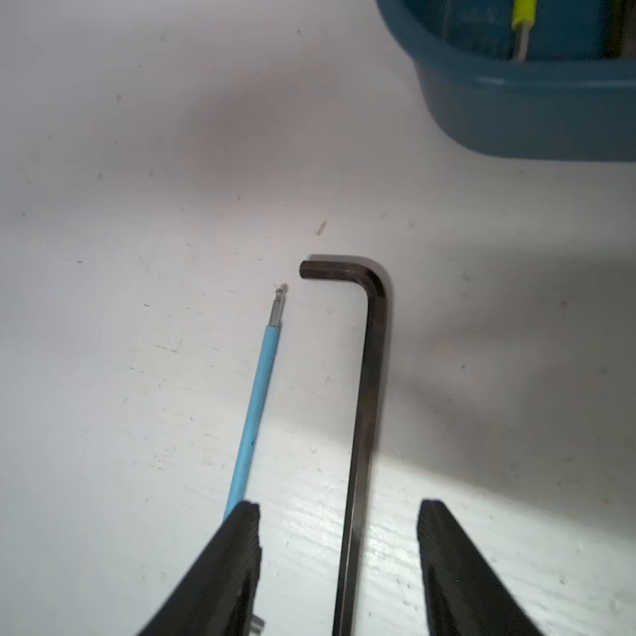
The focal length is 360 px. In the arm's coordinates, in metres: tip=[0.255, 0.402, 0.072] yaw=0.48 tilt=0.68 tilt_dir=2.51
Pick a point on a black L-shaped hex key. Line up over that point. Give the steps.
Black L-shaped hex key: at (369, 359)
Going straight down, the gripper lands at: (382, 464)
Offset right in the picture ≈ -0.005 m
Offset up in the picture ≈ 0.041 m
Picture right, in the arm's axes = (cos(yaw), sin(yaw)) = (cos(0.48), sin(0.48)) = (0.887, 0.462)
Picture up, in the arm's axes = (-sin(yaw), cos(yaw)) = (-0.462, 0.887)
Move = offset right × picture right + offset up × picture up = -0.005 × (0.887, 0.462) + 0.041 × (-0.462, 0.887) = (-0.023, 0.034) m
Target = tip + move = (0.255, 0.402) + (-0.023, 0.034) = (0.232, 0.436) m
Length of the move = √((-0.023)² + 0.034²) = 0.041 m
Lined up already (within 0.02 m)? 0.041 ≥ 0.02, so no
